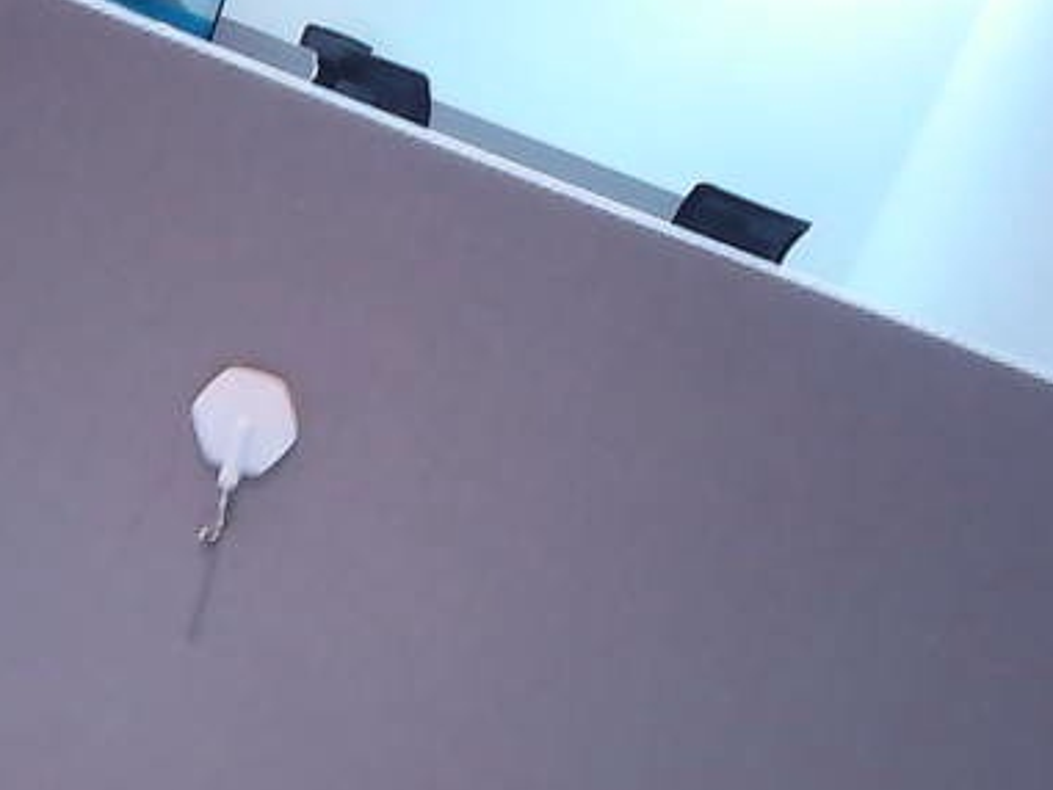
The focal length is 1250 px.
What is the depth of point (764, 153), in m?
3.387
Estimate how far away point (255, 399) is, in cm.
36.5
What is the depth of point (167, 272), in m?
0.357
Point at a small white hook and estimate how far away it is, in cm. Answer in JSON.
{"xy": [244, 424], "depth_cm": 36.7}
